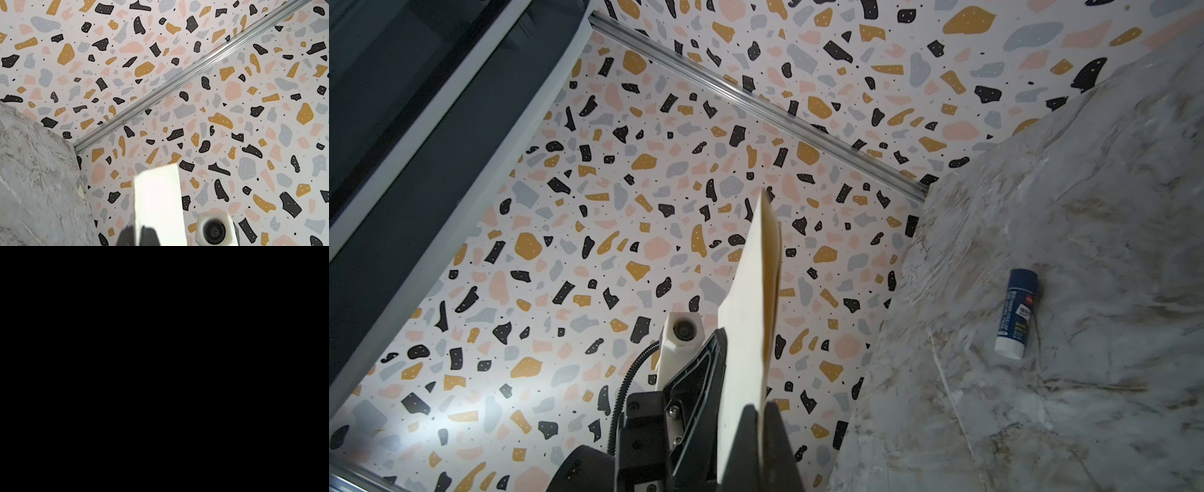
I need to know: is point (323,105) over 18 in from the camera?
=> Yes
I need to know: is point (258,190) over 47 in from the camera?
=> No
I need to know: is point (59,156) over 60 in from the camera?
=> No
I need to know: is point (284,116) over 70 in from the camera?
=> No
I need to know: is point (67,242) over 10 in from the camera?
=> Yes
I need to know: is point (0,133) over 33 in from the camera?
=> No
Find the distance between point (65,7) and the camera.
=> Around 22.0 in
